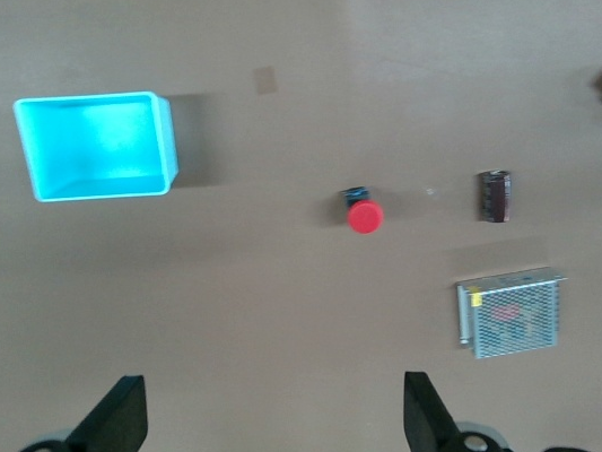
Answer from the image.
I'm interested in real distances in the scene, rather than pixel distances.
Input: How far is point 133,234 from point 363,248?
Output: 29.8 cm
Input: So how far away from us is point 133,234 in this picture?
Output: 56.7 cm
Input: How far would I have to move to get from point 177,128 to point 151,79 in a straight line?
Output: 6.2 cm
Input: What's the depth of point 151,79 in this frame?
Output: 51.0 cm
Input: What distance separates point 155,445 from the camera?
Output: 66.2 cm
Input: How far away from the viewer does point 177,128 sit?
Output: 52.7 cm
